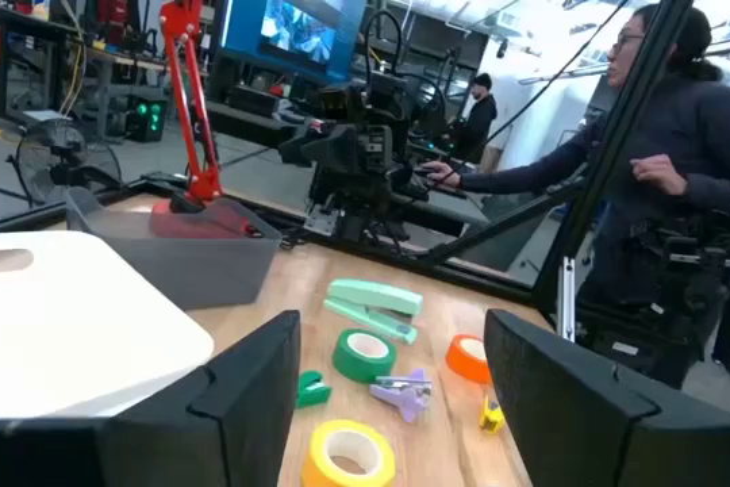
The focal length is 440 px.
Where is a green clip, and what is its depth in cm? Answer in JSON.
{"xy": [312, 391], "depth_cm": 36.5}
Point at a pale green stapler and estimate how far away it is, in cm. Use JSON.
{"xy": [364, 299], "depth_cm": 52.1}
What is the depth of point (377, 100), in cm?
63.4
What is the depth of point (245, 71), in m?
1.086
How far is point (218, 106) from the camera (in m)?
1.082
